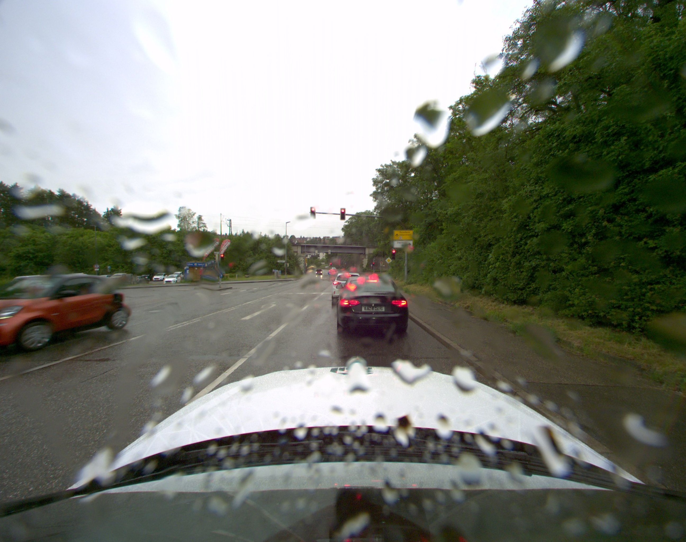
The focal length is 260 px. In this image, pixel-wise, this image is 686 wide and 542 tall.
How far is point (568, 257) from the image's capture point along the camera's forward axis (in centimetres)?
604

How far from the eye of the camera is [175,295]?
17959 millimetres

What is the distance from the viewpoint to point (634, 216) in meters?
4.67

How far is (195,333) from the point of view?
253 inches

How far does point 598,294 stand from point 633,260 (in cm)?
82

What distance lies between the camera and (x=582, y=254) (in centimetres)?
566

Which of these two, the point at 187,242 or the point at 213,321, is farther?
the point at 187,242

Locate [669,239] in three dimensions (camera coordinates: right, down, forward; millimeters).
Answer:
(5099, -474, 4063)

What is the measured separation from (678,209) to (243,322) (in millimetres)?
9427

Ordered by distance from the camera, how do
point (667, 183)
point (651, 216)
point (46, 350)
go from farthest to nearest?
point (46, 350) > point (651, 216) > point (667, 183)

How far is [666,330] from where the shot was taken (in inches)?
165

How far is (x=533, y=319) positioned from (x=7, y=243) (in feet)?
302

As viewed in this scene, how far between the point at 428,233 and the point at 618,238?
1895 centimetres

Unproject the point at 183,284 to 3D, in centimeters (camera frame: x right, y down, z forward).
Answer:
(-2010, 182, 3142)

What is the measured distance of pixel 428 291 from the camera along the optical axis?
15.0 metres

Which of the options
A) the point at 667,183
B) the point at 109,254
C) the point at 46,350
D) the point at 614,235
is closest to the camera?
the point at 667,183

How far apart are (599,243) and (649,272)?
3.41 ft

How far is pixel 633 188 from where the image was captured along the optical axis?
4.73m

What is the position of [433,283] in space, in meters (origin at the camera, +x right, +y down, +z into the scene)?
(5.41, 0.87, 16.27)

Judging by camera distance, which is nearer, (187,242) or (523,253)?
(523,253)

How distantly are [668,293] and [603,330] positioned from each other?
1.12 metres

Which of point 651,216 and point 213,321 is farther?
point 213,321

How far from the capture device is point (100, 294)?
259 inches
